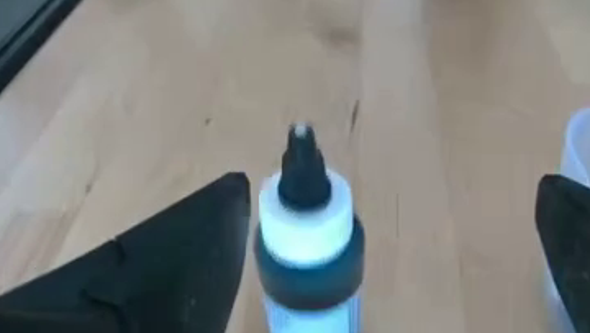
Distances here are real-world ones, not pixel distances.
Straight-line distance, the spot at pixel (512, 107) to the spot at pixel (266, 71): 16.4 cm.
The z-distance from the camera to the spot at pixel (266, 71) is 36.4 cm.
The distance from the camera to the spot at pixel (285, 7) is 43.0 cm.
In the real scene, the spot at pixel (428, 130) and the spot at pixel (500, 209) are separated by 6.8 cm, point to point.
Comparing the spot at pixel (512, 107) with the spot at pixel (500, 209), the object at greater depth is the spot at pixel (512, 107).
